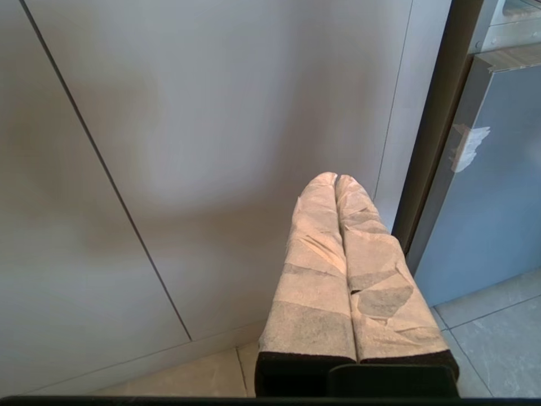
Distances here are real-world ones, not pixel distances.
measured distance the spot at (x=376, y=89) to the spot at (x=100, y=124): 39.3 cm
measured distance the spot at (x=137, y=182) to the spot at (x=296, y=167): 25.0 cm
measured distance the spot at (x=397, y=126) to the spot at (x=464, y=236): 36.1 cm
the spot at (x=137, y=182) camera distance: 55.8 cm
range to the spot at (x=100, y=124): 48.2 cm
